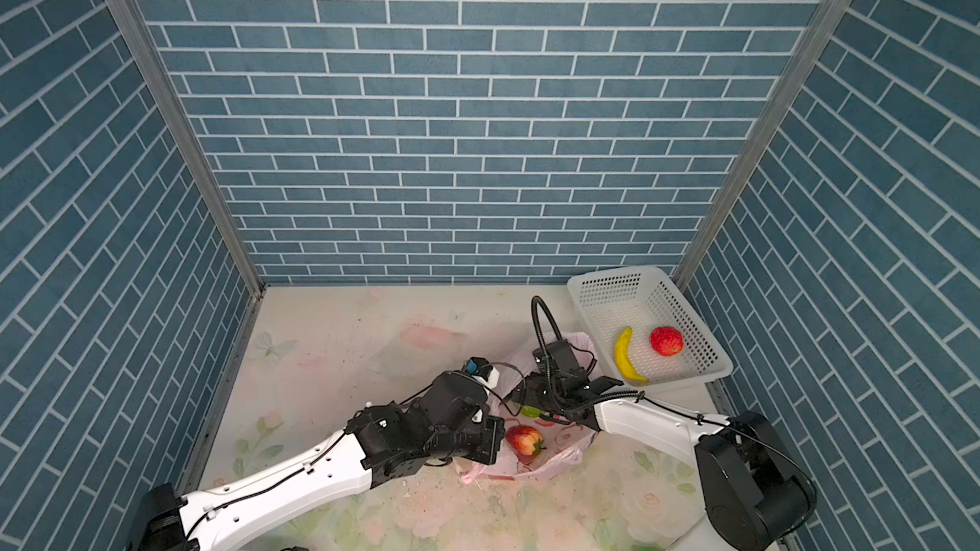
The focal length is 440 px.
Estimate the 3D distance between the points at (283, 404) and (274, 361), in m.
0.13
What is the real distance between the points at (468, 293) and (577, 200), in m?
0.37
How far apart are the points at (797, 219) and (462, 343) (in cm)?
73.1
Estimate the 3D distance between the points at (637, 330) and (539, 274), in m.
0.30
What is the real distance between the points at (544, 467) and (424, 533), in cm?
27.3
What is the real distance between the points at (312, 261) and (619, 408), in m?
0.91
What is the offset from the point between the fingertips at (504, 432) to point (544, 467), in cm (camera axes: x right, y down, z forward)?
6.7, 6.1, 0.8
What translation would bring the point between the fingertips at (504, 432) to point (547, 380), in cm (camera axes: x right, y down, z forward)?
7.2, -8.3, 0.9
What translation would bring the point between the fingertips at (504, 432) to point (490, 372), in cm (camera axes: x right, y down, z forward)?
-2.8, -10.3, -5.3
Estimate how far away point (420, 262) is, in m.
1.23
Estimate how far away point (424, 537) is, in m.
0.82
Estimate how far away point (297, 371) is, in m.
1.07
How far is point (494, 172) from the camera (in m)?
1.01
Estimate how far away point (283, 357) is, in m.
1.09
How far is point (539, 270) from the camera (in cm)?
124.8
